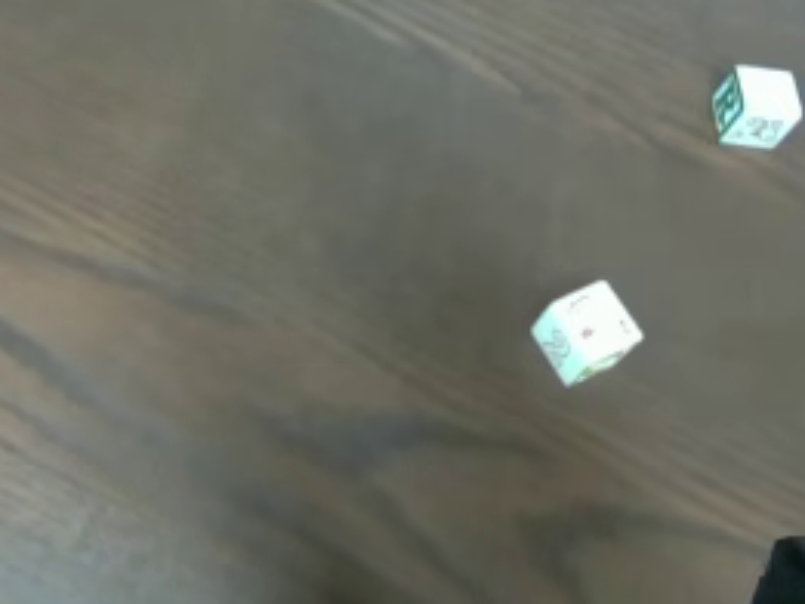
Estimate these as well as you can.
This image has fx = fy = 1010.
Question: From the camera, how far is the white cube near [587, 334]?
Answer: 16.7 in

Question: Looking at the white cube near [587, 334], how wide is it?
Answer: 1.4 in

